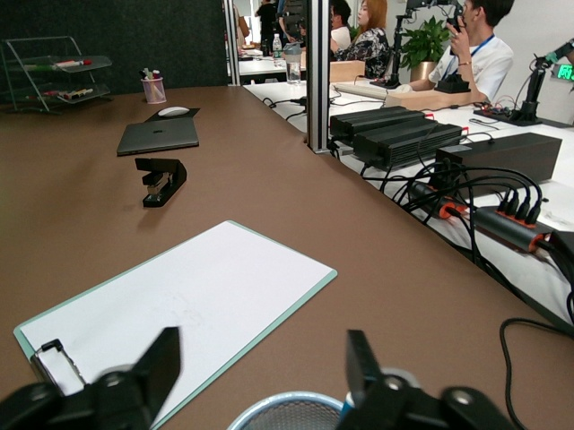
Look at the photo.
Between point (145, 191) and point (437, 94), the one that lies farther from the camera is point (437, 94).
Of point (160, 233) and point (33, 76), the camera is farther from point (33, 76).
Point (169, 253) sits 497 mm from the camera.
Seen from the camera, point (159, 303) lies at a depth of 406 mm.
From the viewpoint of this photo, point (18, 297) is 426 mm away.
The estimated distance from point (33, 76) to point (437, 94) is 1627 mm.
